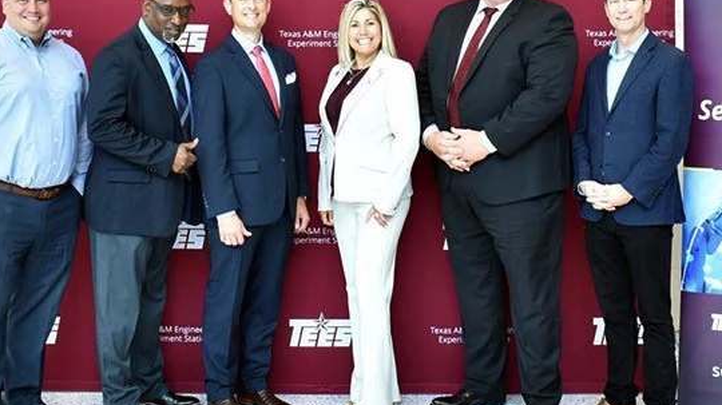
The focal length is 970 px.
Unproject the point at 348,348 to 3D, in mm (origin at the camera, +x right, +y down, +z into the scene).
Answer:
(-56, 625, 4223)

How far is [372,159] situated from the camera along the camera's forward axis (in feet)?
12.0

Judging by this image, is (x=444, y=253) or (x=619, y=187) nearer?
(x=619, y=187)

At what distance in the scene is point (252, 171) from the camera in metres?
3.65

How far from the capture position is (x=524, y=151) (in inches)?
144

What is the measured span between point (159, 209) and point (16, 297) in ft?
2.17

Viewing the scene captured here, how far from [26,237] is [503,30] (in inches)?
75.6

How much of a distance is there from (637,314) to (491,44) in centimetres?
124

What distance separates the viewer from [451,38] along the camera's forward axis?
378 centimetres

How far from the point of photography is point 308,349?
13.8ft

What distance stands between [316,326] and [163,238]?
88 centimetres

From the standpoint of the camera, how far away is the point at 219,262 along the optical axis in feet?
12.2

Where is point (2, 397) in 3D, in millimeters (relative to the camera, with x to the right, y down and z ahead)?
(-1329, 721, 3601)

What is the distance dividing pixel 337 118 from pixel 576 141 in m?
0.92

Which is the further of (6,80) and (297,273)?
(297,273)

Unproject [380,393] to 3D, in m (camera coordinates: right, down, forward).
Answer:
(0.07, 0.75, 3.85)

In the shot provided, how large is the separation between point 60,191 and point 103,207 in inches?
7.3

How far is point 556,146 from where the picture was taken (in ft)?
12.2

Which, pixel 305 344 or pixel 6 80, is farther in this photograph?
pixel 305 344

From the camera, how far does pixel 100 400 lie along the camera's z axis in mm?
4092

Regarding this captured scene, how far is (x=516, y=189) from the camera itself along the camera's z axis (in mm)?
3654
